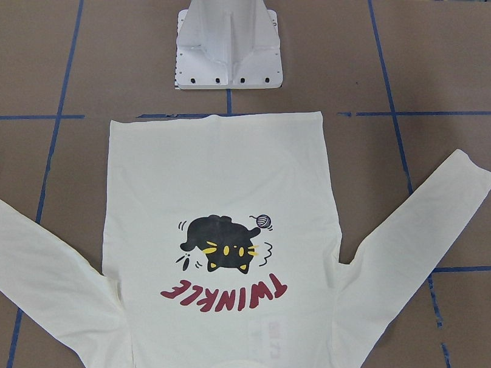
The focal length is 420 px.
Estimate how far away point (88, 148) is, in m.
0.93
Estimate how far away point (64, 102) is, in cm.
98.9
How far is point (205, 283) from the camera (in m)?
0.82
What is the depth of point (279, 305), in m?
0.81
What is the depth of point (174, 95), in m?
1.02
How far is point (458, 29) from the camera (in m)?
1.16
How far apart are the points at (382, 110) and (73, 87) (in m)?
0.75
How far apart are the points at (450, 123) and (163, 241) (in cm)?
73.5
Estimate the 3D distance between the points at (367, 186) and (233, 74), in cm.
41.5
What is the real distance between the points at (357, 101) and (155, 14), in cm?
58.9
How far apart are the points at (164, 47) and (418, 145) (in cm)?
67.8
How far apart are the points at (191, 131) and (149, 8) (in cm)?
42.5
